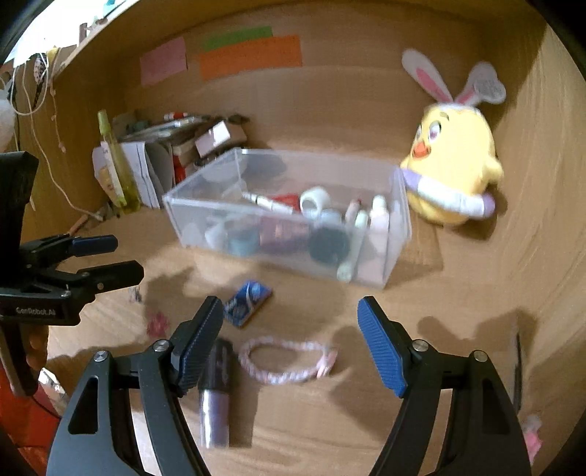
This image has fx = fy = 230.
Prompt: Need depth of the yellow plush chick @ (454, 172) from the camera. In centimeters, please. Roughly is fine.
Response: 20

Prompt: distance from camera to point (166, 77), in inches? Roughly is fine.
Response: 14

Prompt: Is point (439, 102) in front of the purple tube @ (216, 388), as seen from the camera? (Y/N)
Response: N.

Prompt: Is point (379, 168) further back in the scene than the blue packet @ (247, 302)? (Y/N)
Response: Y.

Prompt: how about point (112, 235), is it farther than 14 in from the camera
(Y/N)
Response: N.

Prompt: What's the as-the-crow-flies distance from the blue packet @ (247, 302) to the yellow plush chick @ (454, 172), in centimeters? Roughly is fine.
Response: 27

